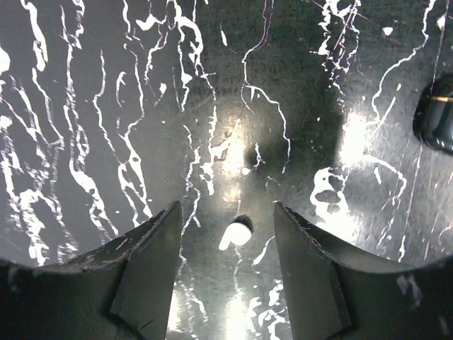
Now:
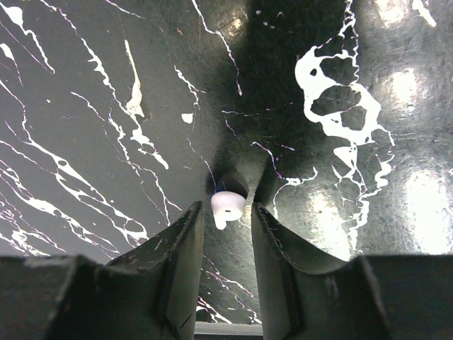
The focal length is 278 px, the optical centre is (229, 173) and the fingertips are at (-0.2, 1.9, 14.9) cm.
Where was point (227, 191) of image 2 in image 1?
[241, 224]
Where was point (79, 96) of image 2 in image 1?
[187, 129]
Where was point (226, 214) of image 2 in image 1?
[233, 239]
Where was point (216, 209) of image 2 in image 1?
[227, 234]
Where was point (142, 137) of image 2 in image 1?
[209, 169]
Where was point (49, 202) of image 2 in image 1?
[94, 180]
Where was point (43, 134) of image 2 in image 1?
[140, 137]
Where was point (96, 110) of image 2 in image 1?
[191, 141]
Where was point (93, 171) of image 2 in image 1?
[154, 174]
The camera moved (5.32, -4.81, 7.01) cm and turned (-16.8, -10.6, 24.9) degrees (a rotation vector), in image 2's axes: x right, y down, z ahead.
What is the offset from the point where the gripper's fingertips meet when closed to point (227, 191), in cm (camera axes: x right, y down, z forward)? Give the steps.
In image 1: (241, 224)
Lens distortion: small
With the camera's turn undone = (241, 224) rotated by (16.8, 10.6, -24.9) degrees = (295, 123)
Shift in x = 295 - 227 = 68 px
Pixels from centre = 295 - 229 = 66 px
Depth = (focal length · move right - pixels from centre · move ahead) / shift = (278 · 5.32 - 66 · 7.01) / 68 = (1478.96 - 462.66) / 68 = 1016.3 / 68 = 14.9 cm
Right of the camera = (x - centre x) · depth / focal length = (227 - 229) · 14.9 / 278 = -0.1 cm
Down from the camera = (y - centre y) · depth / focal length = (191 - 173) · 14.9 / 278 = 1.0 cm
Offset = (right, down, depth) - fingertips = (-0.1, 1.0, 14.9) - (-0.2, 1.9, 14.9) = (0.1, -0.9, 0.0) cm
Is that point where the fingertips would close? maybe
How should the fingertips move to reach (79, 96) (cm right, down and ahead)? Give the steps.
In image 1: (187, 129)
Lens distortion: small
With the camera's turn undone = (187, 129) rotated by (16.8, 10.6, -24.9) degrees = (202, 56)
Shift in x = 202 - 79 = 123 px
Pixels from centre = 202 - 229 = -27 px
Depth = (focal length · move right - pixels from centre · move ahead) / shift = (278 · 5.32 - (-27) · 7.01) / 123 = (1478.96 - (-189.27)) / 123 = 1668.23 / 123 = 13.6 cm
Right of the camera = (x - centre x) · depth / focal length = (79 - 229) · 13.6 / 278 = -7.3 cm
Down from the camera = (y - centre y) · depth / focal length = (96 - 173) · 13.6 / 278 = -3.8 cm
Offset = (right, down, depth) - fingertips = (-7.3, -3.8, 13.6) - (-0.2, 1.9, 14.9) = (-7.1, -5.7, -1.3) cm
Is that point where the fingertips would close? no
